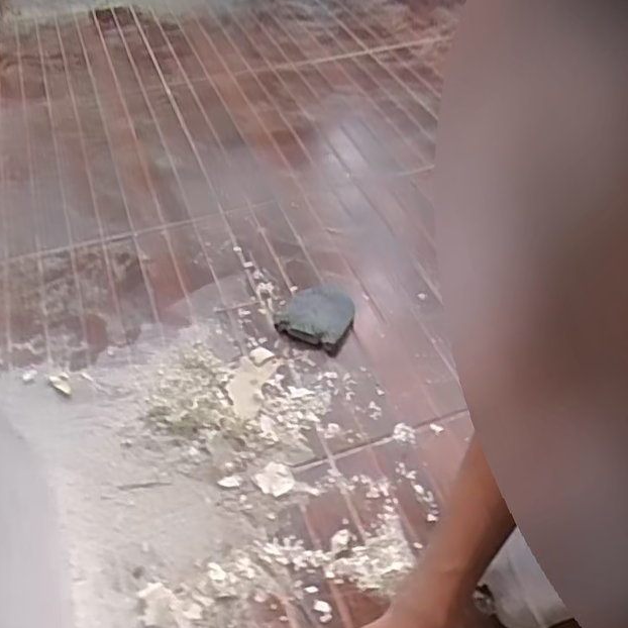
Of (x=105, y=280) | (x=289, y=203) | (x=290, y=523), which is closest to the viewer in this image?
(x=290, y=523)

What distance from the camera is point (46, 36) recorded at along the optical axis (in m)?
1.39

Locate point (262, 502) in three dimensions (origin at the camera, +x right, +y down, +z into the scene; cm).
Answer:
(-4.6, 16.8, 52.9)

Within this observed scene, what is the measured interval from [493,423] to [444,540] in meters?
0.09

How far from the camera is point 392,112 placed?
1.04 meters

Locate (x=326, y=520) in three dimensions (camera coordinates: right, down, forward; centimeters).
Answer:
(1.1, 18.0, 51.7)

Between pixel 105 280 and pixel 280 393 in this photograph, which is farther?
pixel 105 280

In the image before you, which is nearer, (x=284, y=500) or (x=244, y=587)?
(x=244, y=587)

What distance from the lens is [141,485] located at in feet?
1.77

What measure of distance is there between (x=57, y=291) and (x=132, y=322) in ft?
0.39

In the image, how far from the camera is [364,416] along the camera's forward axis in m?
0.59

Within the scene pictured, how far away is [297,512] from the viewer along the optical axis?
1.715 feet

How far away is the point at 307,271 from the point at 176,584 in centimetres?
38.8

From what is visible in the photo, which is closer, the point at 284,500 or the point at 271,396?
the point at 284,500

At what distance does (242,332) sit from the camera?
2.189 feet

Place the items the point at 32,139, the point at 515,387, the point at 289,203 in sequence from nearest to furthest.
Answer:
the point at 515,387 < the point at 289,203 < the point at 32,139

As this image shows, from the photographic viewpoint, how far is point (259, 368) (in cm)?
62.8

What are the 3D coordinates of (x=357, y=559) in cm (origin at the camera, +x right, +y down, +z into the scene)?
(3.7, 20.4, 49.4)

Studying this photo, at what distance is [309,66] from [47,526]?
3.167ft

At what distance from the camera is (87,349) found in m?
0.65

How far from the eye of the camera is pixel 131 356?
0.65 meters

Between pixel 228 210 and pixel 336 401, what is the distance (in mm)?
349

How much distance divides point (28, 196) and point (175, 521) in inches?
23.21
